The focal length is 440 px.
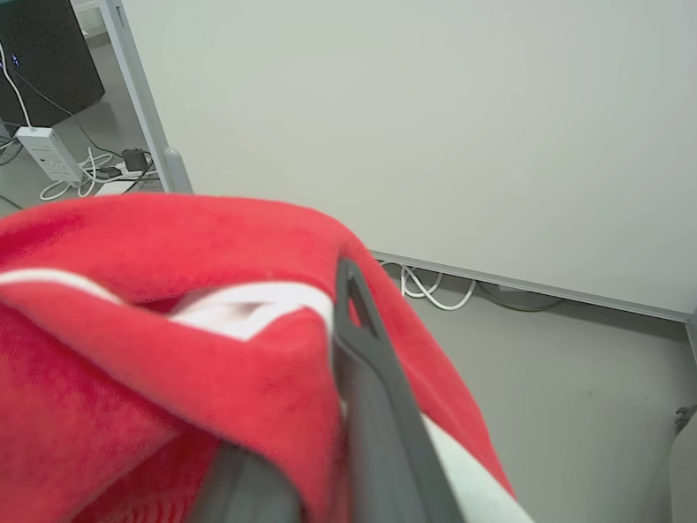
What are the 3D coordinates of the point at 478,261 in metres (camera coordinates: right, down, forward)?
(0.222, 0.000, 0.749)

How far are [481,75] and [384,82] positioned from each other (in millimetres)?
133

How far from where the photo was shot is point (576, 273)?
69.2cm

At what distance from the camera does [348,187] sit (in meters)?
0.76

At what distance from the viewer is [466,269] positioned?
770 mm

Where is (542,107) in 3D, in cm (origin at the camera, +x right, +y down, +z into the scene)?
(25.0, -19.9, 55.6)

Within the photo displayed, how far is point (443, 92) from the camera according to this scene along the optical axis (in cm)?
59.0

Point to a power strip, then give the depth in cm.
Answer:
[49,153], 113.4 cm

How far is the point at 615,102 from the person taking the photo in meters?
0.52

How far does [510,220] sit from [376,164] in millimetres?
227

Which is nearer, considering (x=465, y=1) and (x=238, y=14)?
(x=465, y=1)

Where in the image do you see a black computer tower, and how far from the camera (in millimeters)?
(24, 49), 1569 millimeters

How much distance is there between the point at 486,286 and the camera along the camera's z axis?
0.84 metres

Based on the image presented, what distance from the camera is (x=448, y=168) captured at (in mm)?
659

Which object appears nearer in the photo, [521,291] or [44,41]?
[521,291]

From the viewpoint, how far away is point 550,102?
0.55 m

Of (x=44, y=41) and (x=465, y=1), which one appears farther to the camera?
(x=44, y=41)

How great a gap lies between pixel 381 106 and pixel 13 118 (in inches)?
65.77

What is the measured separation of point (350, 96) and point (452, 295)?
0.41 m
